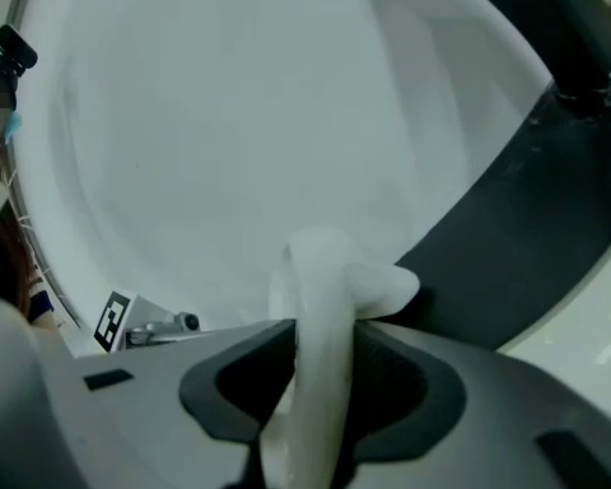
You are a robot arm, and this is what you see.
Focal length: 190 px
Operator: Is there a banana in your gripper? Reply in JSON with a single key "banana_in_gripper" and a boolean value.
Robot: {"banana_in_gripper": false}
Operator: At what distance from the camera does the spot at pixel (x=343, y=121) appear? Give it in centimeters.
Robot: roughly 11.3cm
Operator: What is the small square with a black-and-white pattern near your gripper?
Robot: It is a printed fiducial marker, like those used for visual tracking.
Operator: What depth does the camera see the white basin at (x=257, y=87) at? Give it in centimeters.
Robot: roughly 11.3cm
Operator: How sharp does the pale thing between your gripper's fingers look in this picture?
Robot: Blurry and out of focus
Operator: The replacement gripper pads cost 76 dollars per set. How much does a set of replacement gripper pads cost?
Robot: 76 dollars
